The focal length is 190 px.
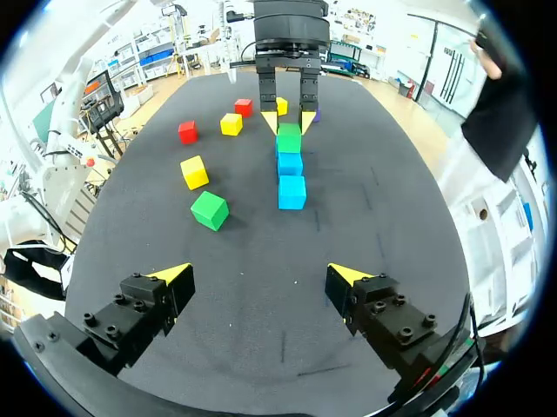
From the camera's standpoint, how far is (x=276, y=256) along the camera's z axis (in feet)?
0.639

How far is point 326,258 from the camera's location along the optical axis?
19.2 centimetres

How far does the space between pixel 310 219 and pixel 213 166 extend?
6.45 inches

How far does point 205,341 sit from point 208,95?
542mm

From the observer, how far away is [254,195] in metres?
0.242

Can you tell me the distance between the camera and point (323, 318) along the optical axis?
0.154 m

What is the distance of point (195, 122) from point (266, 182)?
23.9 centimetres

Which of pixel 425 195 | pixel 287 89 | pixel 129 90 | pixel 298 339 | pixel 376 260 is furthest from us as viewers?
pixel 129 90

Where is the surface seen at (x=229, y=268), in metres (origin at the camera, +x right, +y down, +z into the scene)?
(-0.040, 0.072, 0.186)

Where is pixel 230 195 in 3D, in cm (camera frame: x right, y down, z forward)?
(-4.8, -1.0, 24.2)

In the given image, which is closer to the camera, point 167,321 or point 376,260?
point 167,321

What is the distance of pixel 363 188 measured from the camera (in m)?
0.250

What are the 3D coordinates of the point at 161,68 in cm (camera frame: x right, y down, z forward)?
(-243.6, -311.9, 286.8)

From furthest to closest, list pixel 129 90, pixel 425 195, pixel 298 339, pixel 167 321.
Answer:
pixel 129 90 > pixel 425 195 > pixel 298 339 > pixel 167 321

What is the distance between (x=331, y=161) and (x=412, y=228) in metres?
0.171

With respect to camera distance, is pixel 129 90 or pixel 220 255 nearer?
pixel 220 255

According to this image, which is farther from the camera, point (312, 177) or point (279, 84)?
point (279, 84)

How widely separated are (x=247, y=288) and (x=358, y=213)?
6.62 inches

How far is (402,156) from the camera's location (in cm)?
29.9

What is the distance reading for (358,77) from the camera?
2877 mm

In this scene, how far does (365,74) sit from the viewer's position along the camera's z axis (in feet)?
9.525

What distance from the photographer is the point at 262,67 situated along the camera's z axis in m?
0.170
